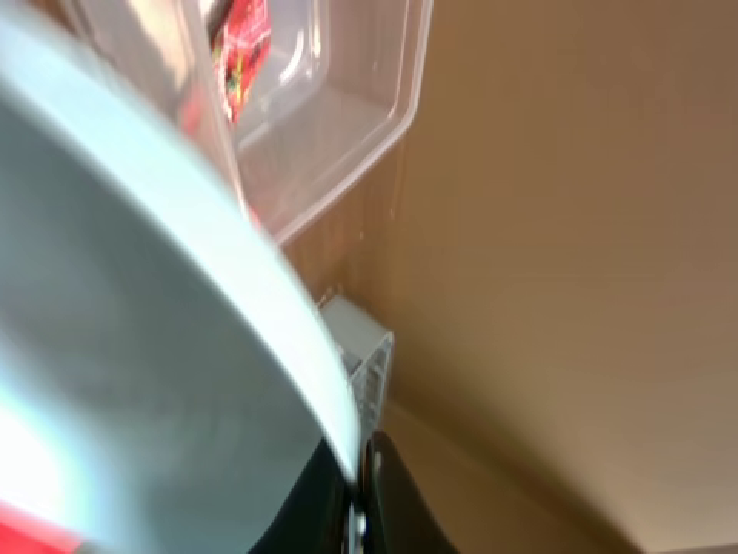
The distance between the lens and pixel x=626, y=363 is 27 in.
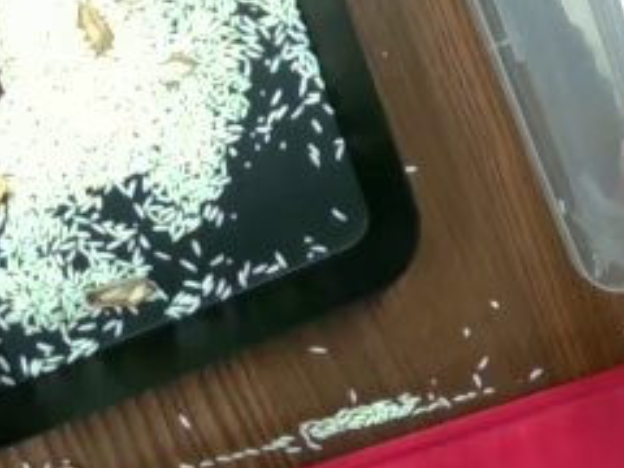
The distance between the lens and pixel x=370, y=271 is 13 in.
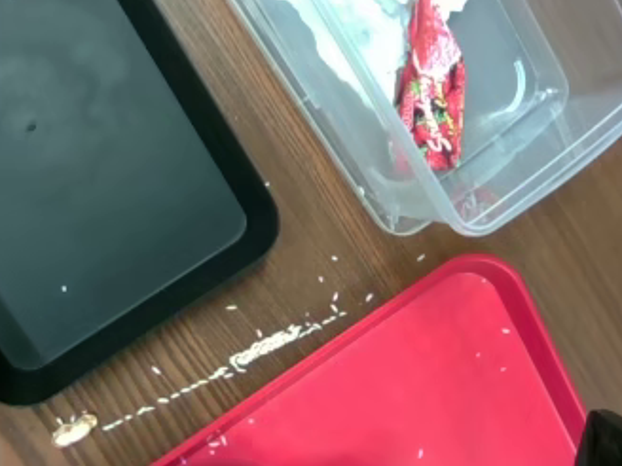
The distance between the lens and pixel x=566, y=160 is 14 in.
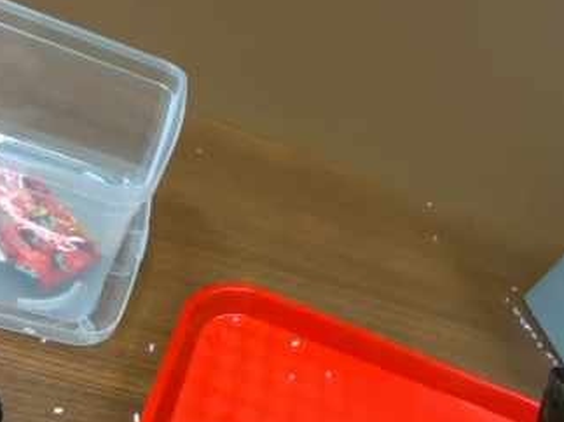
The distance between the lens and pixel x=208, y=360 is 13 in.
